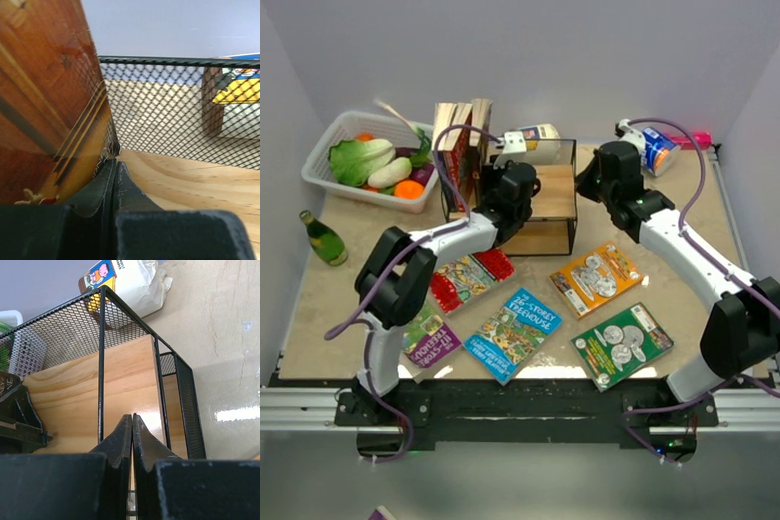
So how far away from us is the spot at (149, 16) in this picture in cm? Leave out the unit.
Answer:
33.1
Depth order question: does the spot at (129, 239) come after the spot at (170, 188) going away from the camera? (yes/no)
Answer:
no
Estimate how far the spot at (182, 154) lies from the spot at (185, 240) in the physical scene. In cm, please. Leave out the unit.
Answer:
32.3
Depth estimate for the spot at (185, 240), please. In cm, please. Leave out the unit.
Answer:
3.1
In the actual world, the spot at (159, 141) is how far from the spot at (122, 213) in cm? Leave out the unit.
Answer:
33.0
